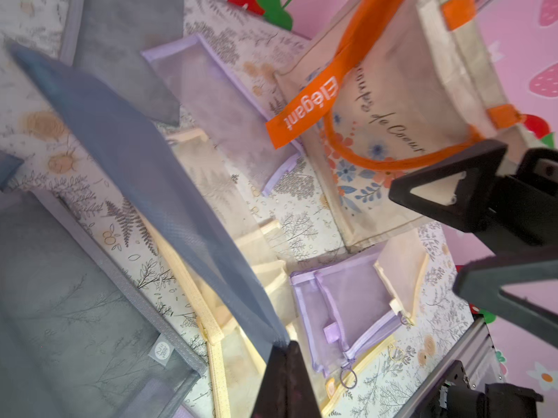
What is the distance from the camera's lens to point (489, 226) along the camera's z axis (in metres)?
0.15

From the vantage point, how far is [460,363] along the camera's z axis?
469 mm

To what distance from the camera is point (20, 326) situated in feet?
0.64

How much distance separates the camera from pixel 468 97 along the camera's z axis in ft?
0.69

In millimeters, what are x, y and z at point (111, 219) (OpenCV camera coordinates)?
(-171, 10, 248)

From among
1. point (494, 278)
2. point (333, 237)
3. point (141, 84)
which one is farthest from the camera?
point (333, 237)

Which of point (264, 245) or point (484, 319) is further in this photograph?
point (484, 319)

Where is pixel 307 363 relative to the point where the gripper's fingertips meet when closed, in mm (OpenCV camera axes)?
(34, 142, 214)

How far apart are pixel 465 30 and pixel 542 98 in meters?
0.52

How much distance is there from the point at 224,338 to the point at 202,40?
39.4 centimetres

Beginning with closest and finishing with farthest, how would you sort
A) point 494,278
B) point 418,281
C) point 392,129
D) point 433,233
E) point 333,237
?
point 494,278, point 392,129, point 333,237, point 418,281, point 433,233

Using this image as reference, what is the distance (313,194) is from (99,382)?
0.33 meters

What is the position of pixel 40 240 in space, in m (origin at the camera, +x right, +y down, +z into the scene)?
(-0.212, 0.027, 0.217)

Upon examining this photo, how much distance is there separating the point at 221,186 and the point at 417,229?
1.519 ft

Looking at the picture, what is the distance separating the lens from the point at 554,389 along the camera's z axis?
499mm

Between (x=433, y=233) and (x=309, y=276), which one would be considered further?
(x=433, y=233)

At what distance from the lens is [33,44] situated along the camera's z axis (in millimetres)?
259

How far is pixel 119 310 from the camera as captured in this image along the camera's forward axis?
22.8 cm

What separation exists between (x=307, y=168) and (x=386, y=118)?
16.4cm

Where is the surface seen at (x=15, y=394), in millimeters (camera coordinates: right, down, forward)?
(-202, 134, 183)

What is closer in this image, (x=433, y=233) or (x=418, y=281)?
(x=418, y=281)

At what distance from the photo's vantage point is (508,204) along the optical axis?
14.8cm

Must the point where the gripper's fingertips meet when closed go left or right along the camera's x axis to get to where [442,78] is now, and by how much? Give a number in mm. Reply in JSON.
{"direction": "right", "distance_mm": 145}

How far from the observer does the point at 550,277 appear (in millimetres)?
86

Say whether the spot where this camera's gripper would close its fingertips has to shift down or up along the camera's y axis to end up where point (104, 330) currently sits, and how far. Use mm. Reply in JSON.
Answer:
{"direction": "down", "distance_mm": 51}

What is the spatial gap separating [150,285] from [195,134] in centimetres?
18.4

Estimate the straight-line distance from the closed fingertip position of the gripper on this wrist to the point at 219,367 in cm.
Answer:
20.4
